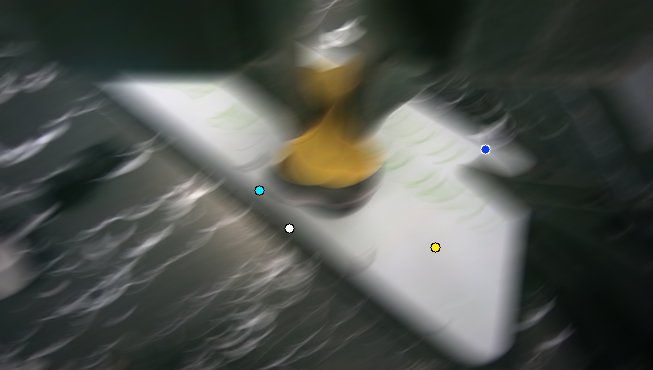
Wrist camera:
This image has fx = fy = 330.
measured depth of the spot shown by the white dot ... 11.9 centimetres
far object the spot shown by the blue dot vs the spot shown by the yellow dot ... the spot shown by the blue dot
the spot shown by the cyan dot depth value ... 12.8 centimetres
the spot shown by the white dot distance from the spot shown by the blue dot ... 17.9 centimetres
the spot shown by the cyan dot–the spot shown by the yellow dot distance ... 7.4 centimetres
